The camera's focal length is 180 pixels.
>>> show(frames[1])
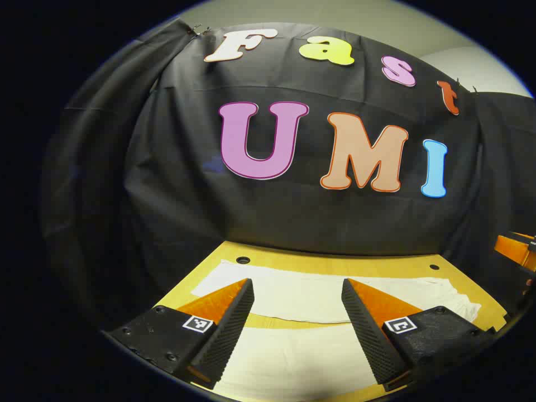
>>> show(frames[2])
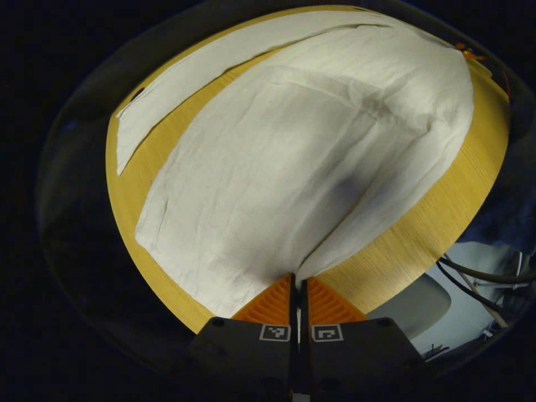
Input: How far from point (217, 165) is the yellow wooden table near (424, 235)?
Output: Roughly 20.1cm.
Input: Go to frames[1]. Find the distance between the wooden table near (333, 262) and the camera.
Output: Roughly 61.5cm.
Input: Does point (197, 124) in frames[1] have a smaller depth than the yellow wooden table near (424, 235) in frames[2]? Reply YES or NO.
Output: NO.
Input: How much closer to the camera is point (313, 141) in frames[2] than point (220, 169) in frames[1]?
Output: 51.0cm.
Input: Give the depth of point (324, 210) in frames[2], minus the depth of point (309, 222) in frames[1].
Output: -50.8cm.
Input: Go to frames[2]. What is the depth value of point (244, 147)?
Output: Roughly 15.4cm.
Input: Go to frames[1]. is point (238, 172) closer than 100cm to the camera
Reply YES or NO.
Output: YES.
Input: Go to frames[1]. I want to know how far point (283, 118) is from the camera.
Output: Roughly 55.1cm.
